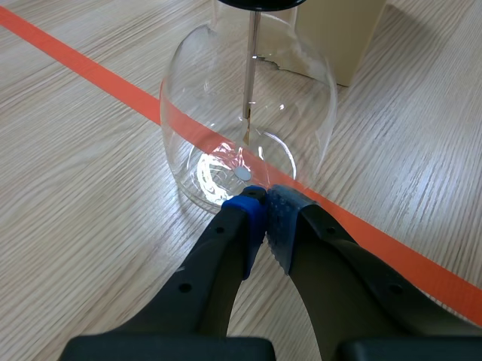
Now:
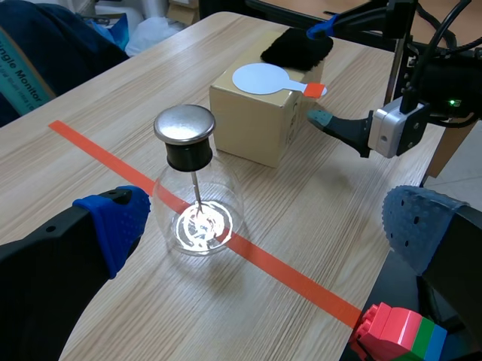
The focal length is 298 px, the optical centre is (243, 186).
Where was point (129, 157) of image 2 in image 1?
[112, 61]
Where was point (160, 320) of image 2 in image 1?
hidden
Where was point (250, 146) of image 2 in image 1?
[314, 46]
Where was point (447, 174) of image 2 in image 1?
hidden
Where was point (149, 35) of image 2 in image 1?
out of view
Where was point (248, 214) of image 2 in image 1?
[315, 153]
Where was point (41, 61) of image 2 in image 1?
out of view
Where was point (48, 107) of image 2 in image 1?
out of view
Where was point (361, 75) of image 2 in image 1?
out of view
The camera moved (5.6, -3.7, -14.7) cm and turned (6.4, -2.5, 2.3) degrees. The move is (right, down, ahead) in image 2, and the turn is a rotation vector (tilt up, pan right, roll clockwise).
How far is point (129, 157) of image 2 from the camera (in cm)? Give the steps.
Same point in image 1: (112, 61)
Lens distortion: small
Corrected for the turn = (112, 61) rotated by (-6.4, 2.5, -2.3) degrees = (128, 105)
Parallax in y = 105 - 157 = -52 px
Pixels from centre = 105 - 186 = -81 px
Depth = (focal length * move down - pixels from centre * move ahead) / parallax = (298 * (-3.7) - (-81) * (-14.7)) / (-52) = (-1102.6 - 1190.7) / (-52) = -2293.3 / (-52) = 44.1 cm
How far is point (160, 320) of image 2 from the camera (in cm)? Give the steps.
Same point in image 1: hidden, so can't triangulate
Estimated depth ~ 28.8 cm
